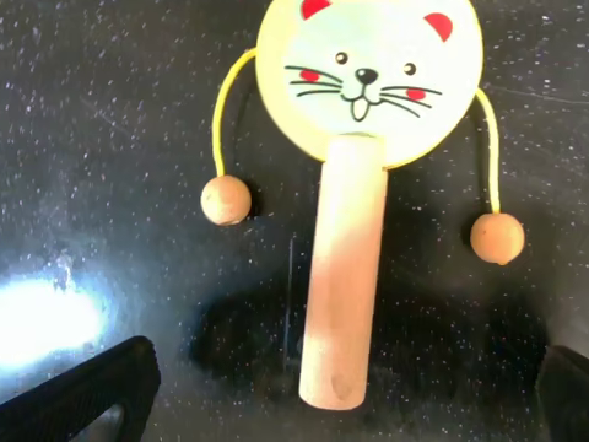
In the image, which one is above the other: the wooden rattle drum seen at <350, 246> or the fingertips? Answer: the wooden rattle drum seen at <350, 246>
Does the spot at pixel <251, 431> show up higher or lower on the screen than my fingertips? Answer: lower
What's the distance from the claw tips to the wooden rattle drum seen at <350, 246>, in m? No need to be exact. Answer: about 0.03 m
